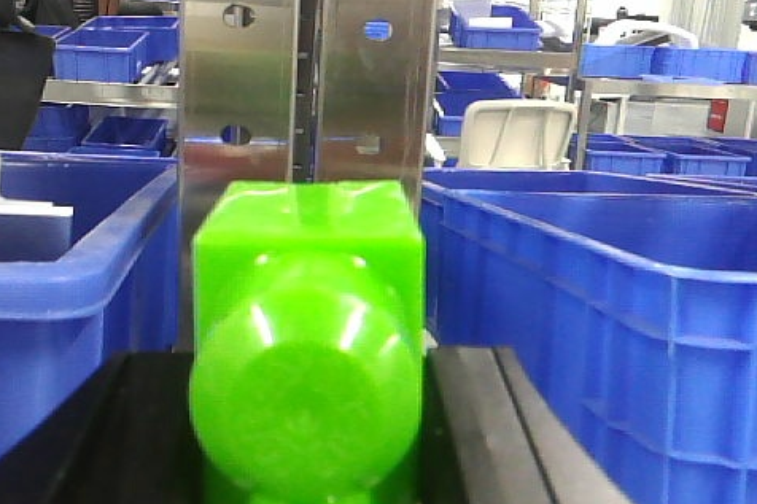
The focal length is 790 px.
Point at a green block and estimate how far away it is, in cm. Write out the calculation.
Position in the image: (309, 269)
Endpoints: (191, 387), (420, 387)
Span in the image = 420 - 191 = 229 px
True span ~ 2.7 cm
Distance from the camera = focal length * true span / span in the image = 790 * 2.7 / 229 = 9.3 cm
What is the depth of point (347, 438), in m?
0.089
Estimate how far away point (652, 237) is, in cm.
75.1
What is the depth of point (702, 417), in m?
0.327
